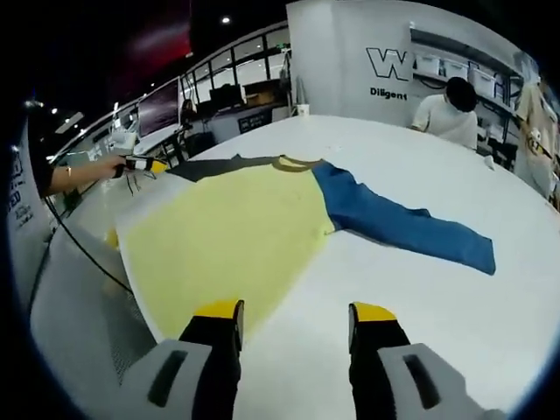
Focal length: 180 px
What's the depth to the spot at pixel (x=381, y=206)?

28.8 centimeters

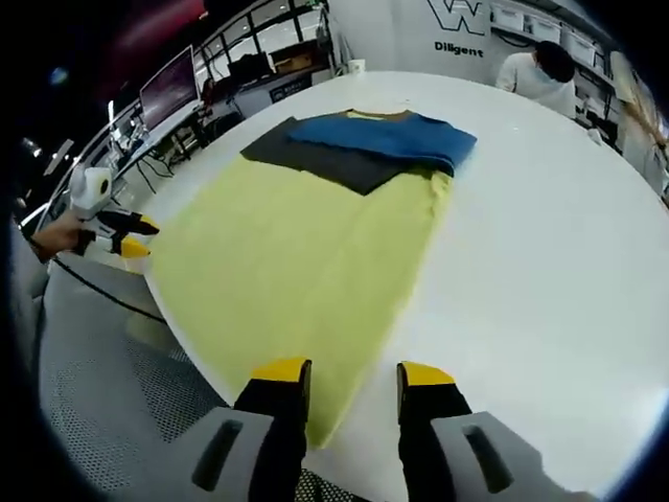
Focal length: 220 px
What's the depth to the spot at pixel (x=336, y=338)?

14.5 centimeters

